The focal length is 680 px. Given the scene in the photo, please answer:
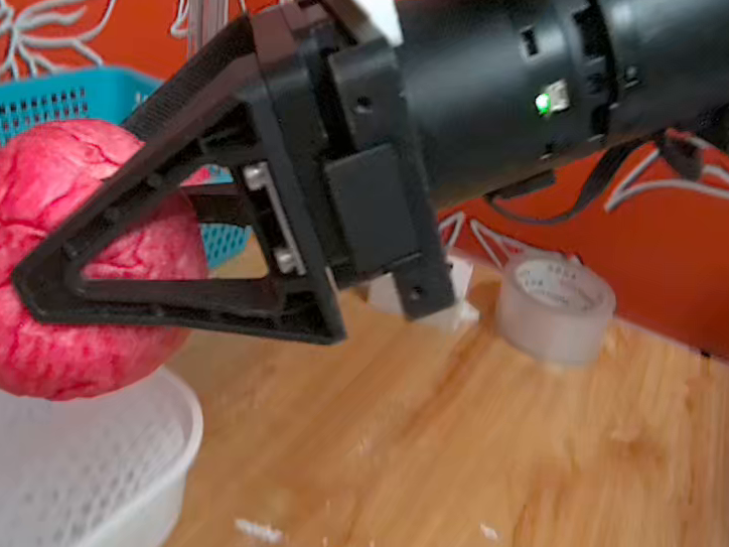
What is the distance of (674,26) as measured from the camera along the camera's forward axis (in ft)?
0.516

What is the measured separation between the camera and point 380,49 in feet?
0.459

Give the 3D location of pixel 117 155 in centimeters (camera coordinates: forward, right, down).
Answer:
(18.0, -6.7, -3.0)

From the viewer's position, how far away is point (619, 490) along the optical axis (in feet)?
1.538

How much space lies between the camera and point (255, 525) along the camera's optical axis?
40.0cm

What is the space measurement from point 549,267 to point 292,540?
1.106 feet

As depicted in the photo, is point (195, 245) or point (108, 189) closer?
point (108, 189)

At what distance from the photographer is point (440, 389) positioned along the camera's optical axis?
0.526 meters

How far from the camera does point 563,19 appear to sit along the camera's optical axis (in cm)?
15.7

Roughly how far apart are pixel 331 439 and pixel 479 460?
102mm

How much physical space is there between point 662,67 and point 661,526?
0.370m

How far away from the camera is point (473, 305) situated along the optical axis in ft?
2.059

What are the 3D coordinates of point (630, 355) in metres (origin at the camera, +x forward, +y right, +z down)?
(0.603, 0.233, 0.065)

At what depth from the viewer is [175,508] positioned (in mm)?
366

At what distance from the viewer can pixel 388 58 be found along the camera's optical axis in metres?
0.140

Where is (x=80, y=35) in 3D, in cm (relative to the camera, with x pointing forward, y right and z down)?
(70.9, -30.5, -24.0)

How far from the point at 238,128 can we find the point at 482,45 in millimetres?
59

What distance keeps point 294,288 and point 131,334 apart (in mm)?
51

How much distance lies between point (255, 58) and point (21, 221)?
2.88 inches

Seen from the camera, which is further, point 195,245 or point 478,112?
point 195,245
